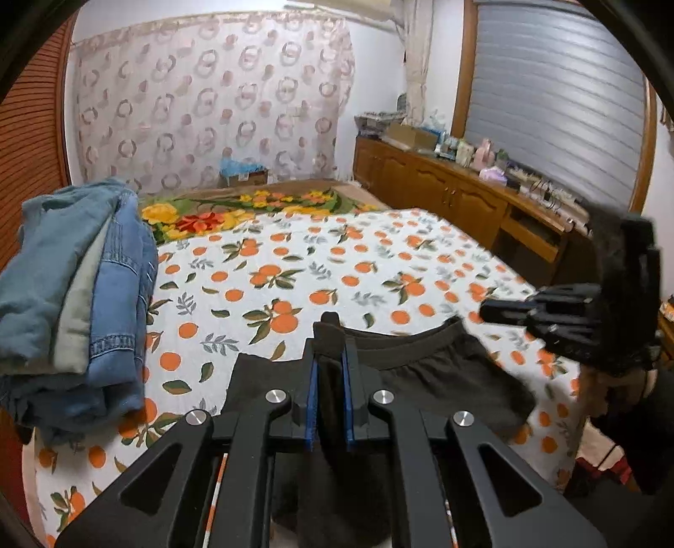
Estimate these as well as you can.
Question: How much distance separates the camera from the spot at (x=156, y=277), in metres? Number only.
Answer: 0.265

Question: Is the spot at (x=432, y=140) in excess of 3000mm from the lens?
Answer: No

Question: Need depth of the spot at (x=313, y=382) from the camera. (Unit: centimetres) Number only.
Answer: 8.5

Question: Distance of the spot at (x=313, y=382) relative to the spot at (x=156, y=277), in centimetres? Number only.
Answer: 27.5

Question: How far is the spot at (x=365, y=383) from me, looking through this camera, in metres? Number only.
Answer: 0.086

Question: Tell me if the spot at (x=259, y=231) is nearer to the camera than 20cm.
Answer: No

